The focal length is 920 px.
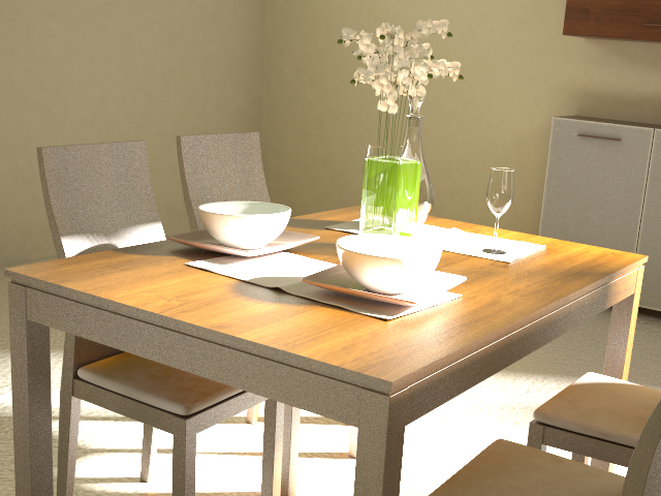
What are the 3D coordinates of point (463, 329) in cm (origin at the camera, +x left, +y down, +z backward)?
(-26, 16, -180)

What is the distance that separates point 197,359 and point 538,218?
13.5 ft

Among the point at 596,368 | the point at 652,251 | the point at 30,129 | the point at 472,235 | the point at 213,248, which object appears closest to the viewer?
the point at 213,248

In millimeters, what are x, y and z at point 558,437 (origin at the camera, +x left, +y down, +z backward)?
(-564, 470, -2216)

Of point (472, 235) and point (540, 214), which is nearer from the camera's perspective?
point (472, 235)

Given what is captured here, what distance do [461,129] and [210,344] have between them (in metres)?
4.29

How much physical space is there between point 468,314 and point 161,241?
2.94 ft

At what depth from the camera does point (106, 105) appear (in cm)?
557

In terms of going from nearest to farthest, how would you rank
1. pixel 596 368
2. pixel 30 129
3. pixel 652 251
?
pixel 596 368 → pixel 652 251 → pixel 30 129

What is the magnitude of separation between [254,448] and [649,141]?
2.87 meters

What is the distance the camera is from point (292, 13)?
253 inches

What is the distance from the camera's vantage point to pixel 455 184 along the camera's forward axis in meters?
5.87

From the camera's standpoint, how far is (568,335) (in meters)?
4.49

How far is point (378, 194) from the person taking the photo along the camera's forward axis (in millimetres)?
2368

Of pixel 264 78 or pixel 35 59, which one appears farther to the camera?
pixel 264 78

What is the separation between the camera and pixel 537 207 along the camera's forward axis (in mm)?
5554

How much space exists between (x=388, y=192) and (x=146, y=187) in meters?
0.71

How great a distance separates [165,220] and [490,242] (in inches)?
149

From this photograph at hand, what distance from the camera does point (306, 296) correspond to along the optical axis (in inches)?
77.2

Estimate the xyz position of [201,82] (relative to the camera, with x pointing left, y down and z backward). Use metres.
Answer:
(0.83, -1.08, -6.16)

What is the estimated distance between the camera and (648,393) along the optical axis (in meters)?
2.37

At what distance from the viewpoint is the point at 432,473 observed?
2.92 meters

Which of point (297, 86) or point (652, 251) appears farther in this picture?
point (297, 86)
